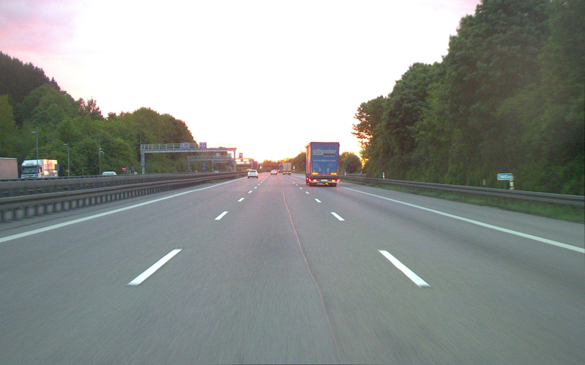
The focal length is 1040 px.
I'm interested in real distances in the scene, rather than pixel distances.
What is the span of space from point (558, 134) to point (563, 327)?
42033 mm

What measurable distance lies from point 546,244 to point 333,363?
1422cm

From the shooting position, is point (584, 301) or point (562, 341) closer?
point (562, 341)

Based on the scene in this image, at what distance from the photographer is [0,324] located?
10.2 meters

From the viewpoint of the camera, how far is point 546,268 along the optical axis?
657 inches

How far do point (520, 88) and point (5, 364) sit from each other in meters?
60.9

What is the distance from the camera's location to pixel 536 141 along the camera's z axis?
5372 centimetres

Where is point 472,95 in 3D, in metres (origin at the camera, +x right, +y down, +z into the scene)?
(11.13, -5.10, 63.86)

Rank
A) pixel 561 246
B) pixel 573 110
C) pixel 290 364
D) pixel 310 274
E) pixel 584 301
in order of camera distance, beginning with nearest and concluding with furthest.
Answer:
pixel 290 364
pixel 584 301
pixel 310 274
pixel 561 246
pixel 573 110

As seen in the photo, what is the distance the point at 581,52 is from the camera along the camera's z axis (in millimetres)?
43860

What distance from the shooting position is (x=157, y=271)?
1537 centimetres

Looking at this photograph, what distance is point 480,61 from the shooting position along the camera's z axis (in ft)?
204

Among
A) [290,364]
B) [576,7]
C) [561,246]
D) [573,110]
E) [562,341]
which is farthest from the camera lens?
[573,110]

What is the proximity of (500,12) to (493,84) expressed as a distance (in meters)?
4.42

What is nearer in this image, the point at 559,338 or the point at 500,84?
the point at 559,338

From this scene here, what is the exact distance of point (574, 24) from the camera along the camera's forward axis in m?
41.7

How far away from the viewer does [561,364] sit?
8.37m

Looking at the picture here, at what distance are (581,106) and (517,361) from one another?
43.5 metres

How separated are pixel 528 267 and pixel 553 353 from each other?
790 cm

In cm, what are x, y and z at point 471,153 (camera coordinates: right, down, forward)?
(1310, -184, 7576)

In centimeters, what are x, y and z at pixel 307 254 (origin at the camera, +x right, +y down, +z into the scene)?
(31, 135, 1863)

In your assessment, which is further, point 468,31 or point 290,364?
point 468,31

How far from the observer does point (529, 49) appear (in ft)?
197
